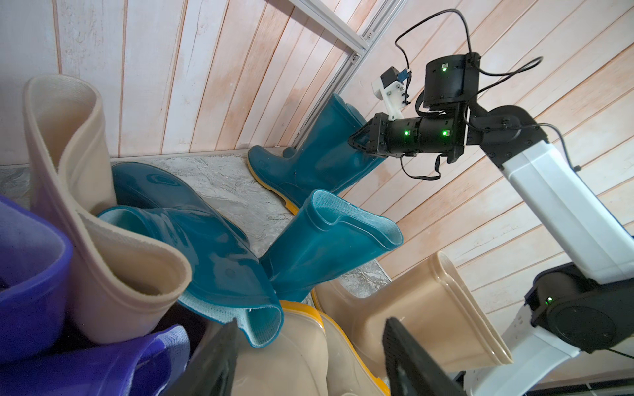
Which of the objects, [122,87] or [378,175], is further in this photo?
[378,175]

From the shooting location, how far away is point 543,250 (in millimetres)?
558

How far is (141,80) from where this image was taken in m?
0.365

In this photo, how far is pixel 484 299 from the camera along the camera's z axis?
653 mm

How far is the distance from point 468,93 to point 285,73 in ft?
1.346

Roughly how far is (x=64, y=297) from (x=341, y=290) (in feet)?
1.370

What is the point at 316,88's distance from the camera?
2.242ft

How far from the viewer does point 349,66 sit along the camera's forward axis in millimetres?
675

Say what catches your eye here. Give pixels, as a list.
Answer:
- fallen teal boot [220,261]

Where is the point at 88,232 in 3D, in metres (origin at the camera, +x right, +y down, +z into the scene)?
(-0.111, 0.014, 0.110)

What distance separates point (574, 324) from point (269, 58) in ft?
2.199

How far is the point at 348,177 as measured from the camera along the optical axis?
54.0 cm

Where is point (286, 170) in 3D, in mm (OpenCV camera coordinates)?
(-66, -80, 590)

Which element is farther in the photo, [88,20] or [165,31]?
[165,31]

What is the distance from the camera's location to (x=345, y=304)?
0.438 metres

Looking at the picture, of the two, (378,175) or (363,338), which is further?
(378,175)

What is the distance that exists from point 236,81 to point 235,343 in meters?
0.512

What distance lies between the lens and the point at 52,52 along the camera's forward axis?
281 mm
